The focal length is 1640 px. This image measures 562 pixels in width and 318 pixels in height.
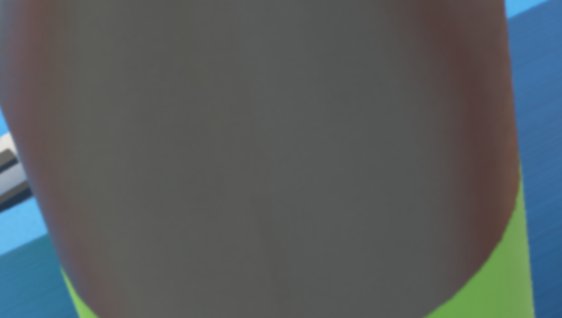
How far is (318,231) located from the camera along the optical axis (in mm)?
222

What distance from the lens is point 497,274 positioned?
25.3 centimetres

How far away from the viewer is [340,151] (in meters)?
0.215

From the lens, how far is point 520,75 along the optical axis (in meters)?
0.345

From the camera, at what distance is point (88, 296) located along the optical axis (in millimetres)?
250
